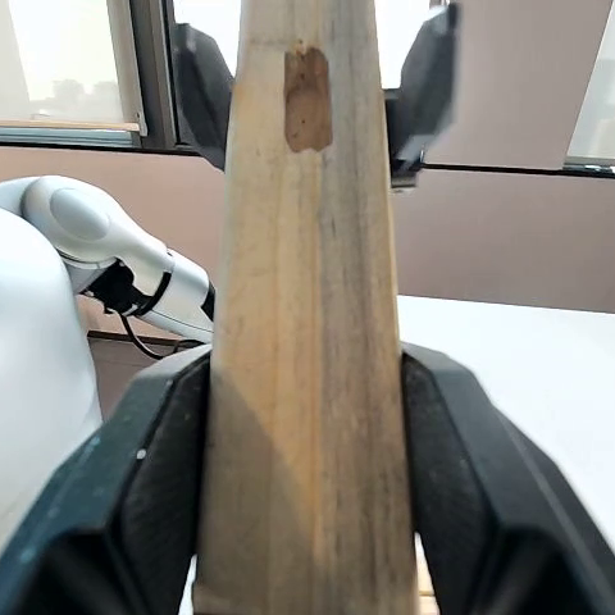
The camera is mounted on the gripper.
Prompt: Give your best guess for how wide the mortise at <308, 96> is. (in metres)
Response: Approximately 0.012 m.

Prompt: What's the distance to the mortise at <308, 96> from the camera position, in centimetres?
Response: That's 10.0 cm.

